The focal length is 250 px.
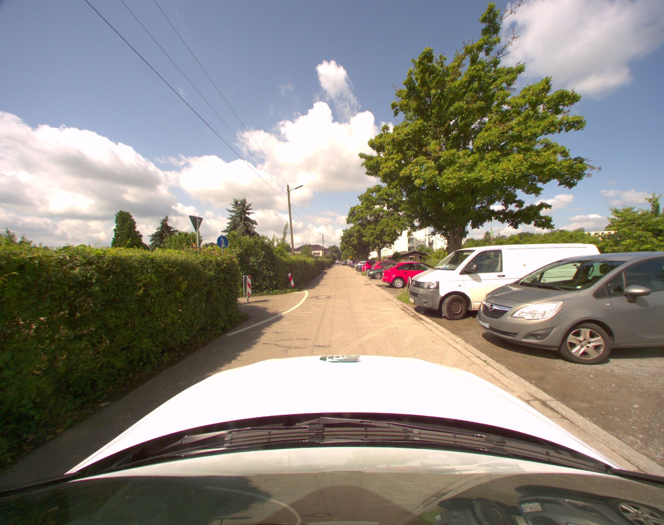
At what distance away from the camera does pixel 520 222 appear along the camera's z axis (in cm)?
966

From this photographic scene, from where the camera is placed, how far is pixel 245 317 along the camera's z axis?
6.68m

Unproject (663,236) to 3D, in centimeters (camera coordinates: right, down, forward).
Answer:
(1675, -125, 1274)

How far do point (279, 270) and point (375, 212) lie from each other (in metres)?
14.1

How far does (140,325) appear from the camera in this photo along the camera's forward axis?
3.35m

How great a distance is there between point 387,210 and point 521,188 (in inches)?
806

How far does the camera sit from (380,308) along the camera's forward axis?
8022 mm

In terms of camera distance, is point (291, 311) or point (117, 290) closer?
point (117, 290)

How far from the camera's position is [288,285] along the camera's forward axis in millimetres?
13090

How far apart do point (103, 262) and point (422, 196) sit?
26.1 ft

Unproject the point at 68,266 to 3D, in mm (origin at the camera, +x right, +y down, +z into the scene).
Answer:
(-2799, 60, 2588)

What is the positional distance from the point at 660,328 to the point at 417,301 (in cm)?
408

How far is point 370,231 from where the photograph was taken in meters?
24.2

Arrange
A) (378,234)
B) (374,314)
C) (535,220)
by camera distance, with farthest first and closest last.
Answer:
1. (378,234)
2. (535,220)
3. (374,314)

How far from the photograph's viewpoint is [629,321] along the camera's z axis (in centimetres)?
359

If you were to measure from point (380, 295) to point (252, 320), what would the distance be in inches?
238

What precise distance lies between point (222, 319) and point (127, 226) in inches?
2175

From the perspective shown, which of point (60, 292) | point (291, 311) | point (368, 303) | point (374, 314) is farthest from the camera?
point (368, 303)

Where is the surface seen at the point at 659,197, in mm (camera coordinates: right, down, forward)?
(15964, -3094, 12298)

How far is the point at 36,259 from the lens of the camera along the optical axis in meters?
2.20

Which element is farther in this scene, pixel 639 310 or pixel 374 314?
pixel 374 314

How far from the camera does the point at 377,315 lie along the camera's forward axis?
6996mm

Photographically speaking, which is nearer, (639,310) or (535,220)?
(639,310)
